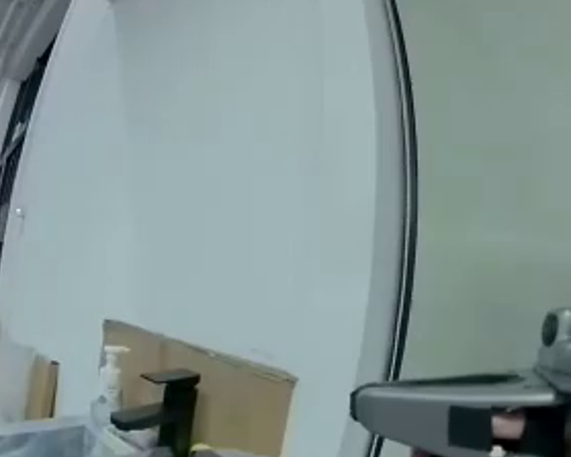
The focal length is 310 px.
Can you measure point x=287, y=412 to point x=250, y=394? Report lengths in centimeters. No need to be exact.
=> I'd say 7 centimeters.
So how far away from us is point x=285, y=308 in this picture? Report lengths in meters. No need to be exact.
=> The camera is 0.51 meters from point x=285, y=308.
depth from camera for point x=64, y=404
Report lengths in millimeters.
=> 784 millimeters.
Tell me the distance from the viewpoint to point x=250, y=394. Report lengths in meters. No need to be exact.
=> Estimated at 0.46 meters.
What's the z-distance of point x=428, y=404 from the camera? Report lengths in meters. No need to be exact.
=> 0.14 meters.
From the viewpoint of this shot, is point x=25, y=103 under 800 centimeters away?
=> yes
